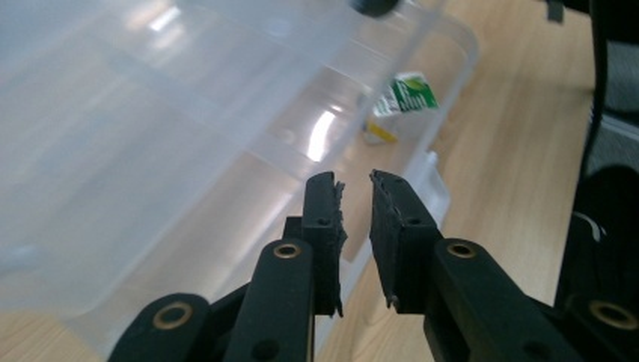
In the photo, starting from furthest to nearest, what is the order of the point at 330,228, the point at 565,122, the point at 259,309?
the point at 565,122, the point at 330,228, the point at 259,309

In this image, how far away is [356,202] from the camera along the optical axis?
29.9 centimetres

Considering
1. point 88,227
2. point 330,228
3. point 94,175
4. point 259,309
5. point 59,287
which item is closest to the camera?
point 259,309

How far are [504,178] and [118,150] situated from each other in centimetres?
37.7

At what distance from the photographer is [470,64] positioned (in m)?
0.386

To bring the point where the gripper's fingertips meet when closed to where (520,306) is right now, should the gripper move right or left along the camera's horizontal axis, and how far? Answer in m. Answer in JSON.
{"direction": "right", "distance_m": 0.023}

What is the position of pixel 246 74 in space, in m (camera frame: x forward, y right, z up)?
(0.367, -0.082, 0.120)

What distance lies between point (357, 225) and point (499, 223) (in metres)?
0.130

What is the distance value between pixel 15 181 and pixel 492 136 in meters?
0.464

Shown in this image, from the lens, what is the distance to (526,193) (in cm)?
31.1

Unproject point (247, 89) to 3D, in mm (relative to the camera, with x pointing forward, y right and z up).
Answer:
(356, -78, 100)

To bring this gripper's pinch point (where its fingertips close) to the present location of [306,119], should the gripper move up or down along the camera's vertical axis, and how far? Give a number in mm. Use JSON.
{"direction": "up", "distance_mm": 71}

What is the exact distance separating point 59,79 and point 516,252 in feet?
1.626

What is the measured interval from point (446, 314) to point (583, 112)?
0.409 metres

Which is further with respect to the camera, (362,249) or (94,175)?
(94,175)

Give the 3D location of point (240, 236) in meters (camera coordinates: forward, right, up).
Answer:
(0.281, -0.068, -0.047)

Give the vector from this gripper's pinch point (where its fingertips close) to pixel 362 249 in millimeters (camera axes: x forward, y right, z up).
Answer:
(166, 27, -51)

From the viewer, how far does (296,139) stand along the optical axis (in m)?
0.328

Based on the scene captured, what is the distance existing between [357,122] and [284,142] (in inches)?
3.13

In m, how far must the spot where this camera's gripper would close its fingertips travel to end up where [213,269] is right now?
0.193

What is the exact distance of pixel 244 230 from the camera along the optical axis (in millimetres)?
284

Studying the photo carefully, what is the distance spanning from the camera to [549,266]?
0.280 m

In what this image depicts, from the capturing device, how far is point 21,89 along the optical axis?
0.349 meters

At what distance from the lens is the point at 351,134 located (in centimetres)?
33.3

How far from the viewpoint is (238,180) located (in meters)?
0.305

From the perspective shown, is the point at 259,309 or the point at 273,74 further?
the point at 273,74

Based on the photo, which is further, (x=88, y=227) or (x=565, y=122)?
(x=565, y=122)
